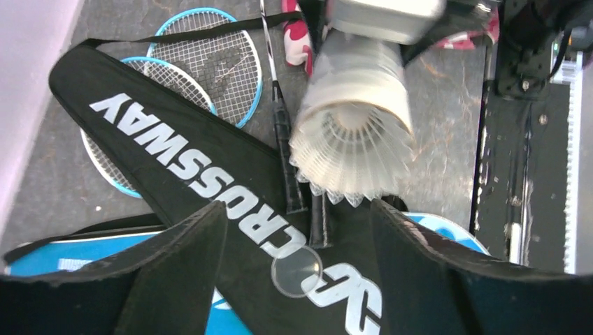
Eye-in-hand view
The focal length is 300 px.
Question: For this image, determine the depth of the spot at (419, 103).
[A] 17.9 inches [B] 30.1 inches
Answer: A

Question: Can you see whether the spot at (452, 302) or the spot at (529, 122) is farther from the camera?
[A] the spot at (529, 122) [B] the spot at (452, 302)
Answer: A

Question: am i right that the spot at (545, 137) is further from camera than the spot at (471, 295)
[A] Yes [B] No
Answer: A

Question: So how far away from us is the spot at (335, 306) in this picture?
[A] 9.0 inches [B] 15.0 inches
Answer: B

